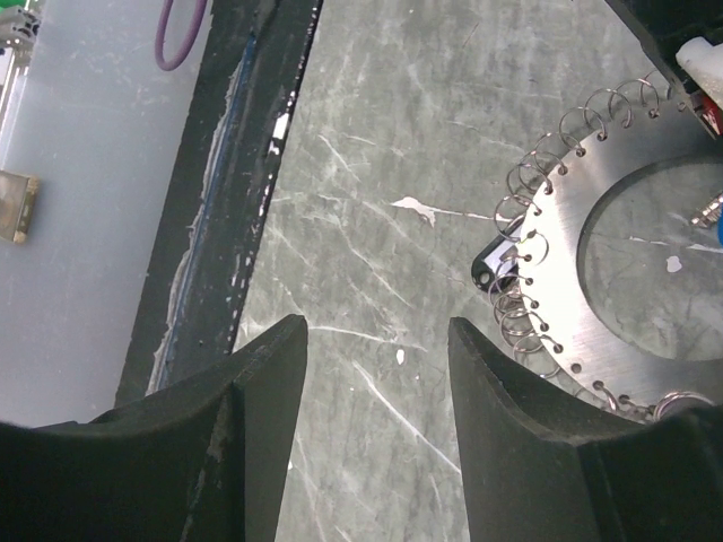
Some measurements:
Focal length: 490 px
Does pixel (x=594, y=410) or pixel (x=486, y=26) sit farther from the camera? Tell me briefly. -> Pixel (x=486, y=26) is deeper.
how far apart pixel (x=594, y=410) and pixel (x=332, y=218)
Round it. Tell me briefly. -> ~25 cm
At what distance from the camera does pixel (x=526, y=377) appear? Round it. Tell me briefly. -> Roughly 9 cm.
